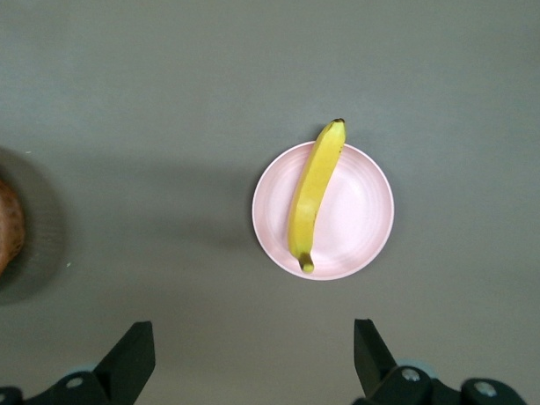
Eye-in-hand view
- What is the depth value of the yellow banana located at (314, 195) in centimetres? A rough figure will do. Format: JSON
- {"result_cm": 44}
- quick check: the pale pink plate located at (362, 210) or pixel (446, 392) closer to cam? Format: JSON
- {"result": "pixel (446, 392)"}
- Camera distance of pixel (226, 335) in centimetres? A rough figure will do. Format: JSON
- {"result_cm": 53}
